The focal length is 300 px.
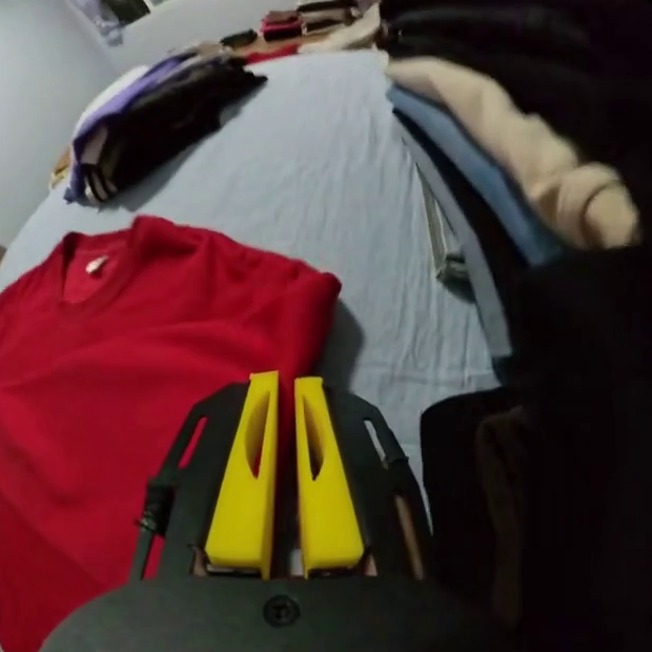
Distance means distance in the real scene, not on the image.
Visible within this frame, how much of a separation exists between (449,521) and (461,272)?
0.506 ft

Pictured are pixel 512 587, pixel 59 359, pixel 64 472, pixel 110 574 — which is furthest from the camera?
pixel 59 359

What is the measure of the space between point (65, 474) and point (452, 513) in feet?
1.014

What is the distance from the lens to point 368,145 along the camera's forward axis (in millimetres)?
297

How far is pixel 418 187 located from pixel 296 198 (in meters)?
0.113

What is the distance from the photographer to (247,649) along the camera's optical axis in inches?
1.07

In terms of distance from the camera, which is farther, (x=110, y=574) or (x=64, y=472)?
(x=64, y=472)

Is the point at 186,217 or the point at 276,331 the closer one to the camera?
the point at 276,331

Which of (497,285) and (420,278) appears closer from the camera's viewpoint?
(497,285)

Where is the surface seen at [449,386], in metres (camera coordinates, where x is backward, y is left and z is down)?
(-0.179, -0.081, 0.036)

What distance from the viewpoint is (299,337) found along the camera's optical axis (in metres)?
0.179

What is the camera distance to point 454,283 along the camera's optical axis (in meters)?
0.210

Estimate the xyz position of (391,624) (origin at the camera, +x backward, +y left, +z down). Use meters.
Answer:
(-0.034, -0.014, 0.051)

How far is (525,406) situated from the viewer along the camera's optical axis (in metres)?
0.091

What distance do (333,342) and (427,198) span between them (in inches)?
6.21

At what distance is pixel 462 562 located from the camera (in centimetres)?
9.4

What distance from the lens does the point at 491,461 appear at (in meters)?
0.101

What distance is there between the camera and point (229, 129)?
0.370 metres

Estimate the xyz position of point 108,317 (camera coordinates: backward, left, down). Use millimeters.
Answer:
(-245, 214, -19)

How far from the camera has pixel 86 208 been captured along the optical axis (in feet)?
1.249

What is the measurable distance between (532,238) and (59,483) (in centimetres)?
38.8

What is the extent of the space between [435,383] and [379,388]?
37 mm

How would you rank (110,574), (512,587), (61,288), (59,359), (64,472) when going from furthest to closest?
(61,288) → (59,359) → (64,472) → (110,574) → (512,587)
